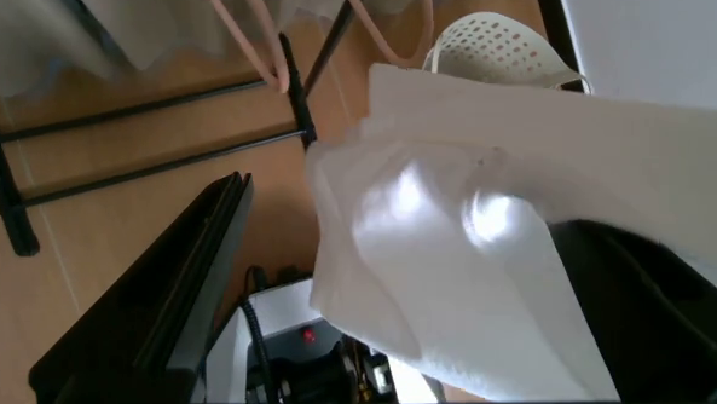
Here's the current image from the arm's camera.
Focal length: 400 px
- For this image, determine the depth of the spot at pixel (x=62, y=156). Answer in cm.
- 100.5 cm.
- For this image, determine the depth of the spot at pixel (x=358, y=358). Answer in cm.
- 98.1 cm.
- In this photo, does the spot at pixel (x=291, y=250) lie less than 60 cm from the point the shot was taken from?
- No.
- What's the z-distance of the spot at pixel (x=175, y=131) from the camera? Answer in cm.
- 108.0 cm.
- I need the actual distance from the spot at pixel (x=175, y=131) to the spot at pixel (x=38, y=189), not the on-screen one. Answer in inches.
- 13.9 in.
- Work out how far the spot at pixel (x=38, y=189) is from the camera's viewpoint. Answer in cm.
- 98.7 cm.
